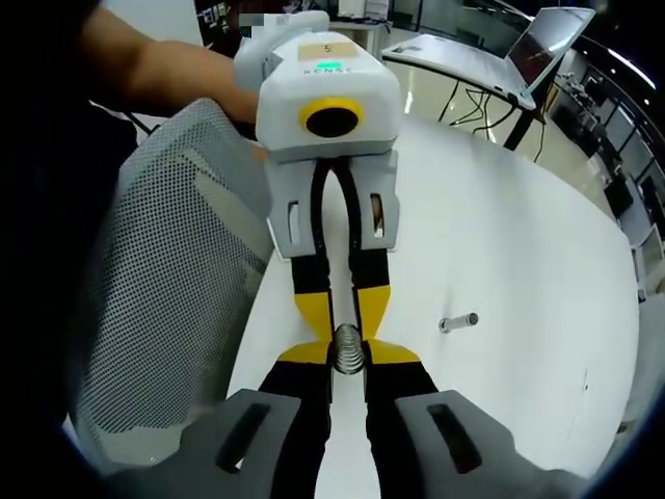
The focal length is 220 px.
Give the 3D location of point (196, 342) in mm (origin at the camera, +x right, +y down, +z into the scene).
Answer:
(-151, 101, 179)

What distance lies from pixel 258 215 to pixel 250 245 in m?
0.037

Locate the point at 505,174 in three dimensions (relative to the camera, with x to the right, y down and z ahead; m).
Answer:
(0.307, -0.135, 0.310)

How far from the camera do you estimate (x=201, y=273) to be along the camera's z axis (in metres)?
0.186

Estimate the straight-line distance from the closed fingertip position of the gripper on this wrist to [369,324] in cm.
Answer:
2.0

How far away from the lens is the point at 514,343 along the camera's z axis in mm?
189

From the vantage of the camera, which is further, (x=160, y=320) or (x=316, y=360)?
(x=160, y=320)

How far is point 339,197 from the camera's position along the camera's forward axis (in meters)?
0.279

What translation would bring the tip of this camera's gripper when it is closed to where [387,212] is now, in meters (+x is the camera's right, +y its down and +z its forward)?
(0.024, -0.082, 0.005)

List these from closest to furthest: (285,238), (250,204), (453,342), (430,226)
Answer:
(285,238), (453,342), (250,204), (430,226)

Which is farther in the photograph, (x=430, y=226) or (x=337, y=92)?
(x=430, y=226)

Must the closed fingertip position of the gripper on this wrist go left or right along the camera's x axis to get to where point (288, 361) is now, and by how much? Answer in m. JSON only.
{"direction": "left", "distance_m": 0.026}

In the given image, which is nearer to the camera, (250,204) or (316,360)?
(316,360)

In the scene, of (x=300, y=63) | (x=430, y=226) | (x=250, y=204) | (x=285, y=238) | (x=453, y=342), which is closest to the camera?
(x=300, y=63)

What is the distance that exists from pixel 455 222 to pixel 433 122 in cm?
24.5

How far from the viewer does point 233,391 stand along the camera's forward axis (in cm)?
17.8

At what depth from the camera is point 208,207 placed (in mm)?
183

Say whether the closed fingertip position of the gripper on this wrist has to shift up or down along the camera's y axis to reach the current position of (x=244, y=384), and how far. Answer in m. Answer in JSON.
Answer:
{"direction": "down", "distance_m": 0.082}

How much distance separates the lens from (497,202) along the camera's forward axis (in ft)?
0.918

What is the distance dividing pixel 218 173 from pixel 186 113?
0.233ft

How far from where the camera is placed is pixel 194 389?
0.167 meters

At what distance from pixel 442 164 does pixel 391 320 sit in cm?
25.3

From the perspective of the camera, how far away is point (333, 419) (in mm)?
166

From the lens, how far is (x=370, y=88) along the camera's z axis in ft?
0.220

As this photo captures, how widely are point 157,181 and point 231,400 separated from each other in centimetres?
17.1

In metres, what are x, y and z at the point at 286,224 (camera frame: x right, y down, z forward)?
(-0.032, -0.013, 0.125)

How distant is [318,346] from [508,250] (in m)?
0.289
